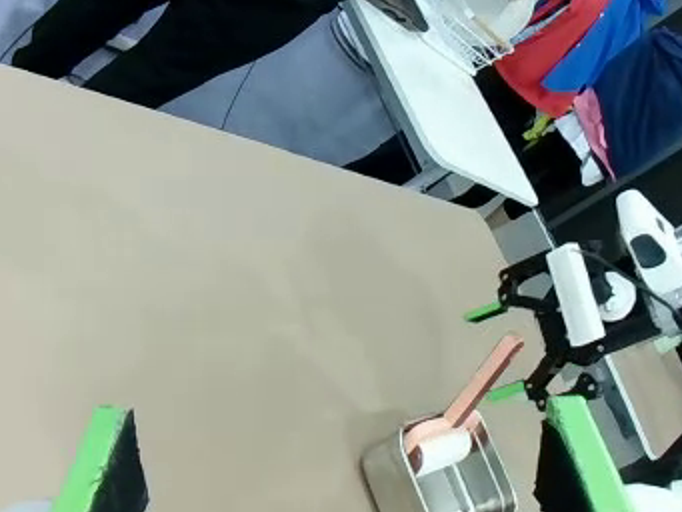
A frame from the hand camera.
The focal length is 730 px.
> Guess how far the point at (13, 399) is from the lens. I need it in centimeters. A rough figure will do.
41 cm
> Where along the depth axis is the point at (169, 435), counting from the camera? I need it in centimeters. A rough figure will do.
49 cm
> Which is farther out, the point at (183, 363) or the point at (353, 123)?
The point at (353, 123)
> I want the one farther from the camera, the point at (403, 355) or the point at (3, 277).
The point at (403, 355)
> What's the depth of the point at (409, 33) in this frame? I need it in centimeters. A rough figure will do.
165 cm
